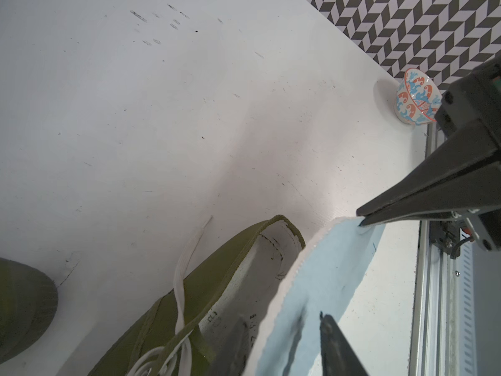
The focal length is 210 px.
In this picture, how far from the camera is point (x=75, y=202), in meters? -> roughly 0.218 meters
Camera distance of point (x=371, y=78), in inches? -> roughly 16.9 inches
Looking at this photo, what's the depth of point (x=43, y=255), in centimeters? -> roughly 19.9 centimeters
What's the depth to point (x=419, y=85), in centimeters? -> roughly 41.8 centimeters
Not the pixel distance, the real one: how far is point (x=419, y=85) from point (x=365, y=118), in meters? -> roughly 0.159 meters
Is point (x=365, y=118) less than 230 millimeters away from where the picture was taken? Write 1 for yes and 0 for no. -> 0
